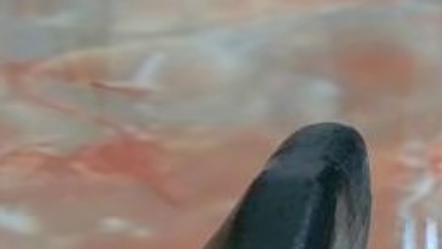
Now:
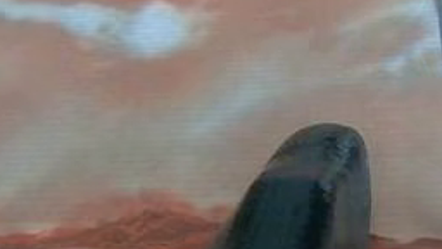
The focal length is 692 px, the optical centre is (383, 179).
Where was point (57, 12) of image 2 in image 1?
out of view
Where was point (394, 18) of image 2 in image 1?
out of view
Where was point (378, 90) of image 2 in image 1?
out of view
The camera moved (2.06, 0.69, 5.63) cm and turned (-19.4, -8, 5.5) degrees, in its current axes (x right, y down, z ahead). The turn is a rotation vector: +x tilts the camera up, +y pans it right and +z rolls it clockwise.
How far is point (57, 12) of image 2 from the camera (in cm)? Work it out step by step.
Same point in image 1: out of view, so can't triangulate
Estimated depth ~ 14.8 cm
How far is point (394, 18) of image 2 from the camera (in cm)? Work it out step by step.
Same point in image 1: out of view, so can't triangulate
Estimated depth ~ 13.5 cm
